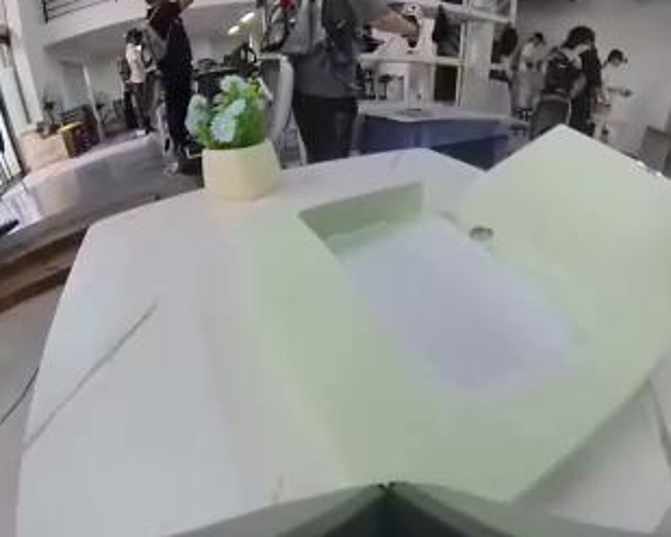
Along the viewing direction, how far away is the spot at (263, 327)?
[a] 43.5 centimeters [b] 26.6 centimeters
b
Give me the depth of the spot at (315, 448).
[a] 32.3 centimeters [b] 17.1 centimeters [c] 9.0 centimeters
b
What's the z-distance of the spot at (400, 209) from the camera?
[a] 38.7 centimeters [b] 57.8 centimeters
a
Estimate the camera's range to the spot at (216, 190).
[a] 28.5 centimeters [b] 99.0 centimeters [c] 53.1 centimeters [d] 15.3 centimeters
c
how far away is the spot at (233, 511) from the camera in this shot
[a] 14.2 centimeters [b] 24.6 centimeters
a
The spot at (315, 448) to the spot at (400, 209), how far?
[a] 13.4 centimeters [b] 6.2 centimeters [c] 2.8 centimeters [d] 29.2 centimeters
d
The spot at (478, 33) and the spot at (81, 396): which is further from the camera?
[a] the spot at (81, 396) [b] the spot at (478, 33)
b
